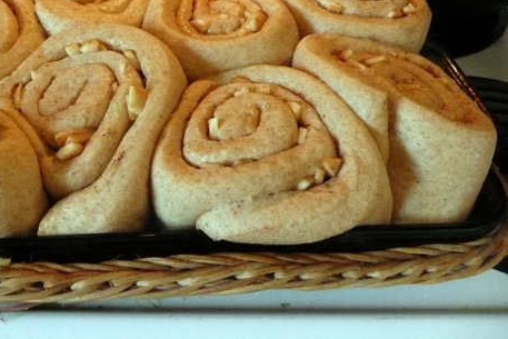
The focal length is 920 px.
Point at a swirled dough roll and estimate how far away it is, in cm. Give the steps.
Position in the image: (267, 161)
Endpoints: (156, 148), (385, 172)
Span in the image = √((385 − 156)² + (172 − 148)²) = 230 px
True span ≈ 10.3 cm
Depth = focal length × true span ÷ span in the image = 920 × 10.3 ÷ 230 = 41.2 cm
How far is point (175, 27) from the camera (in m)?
0.469
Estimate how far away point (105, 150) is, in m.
0.416
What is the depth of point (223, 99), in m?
0.440
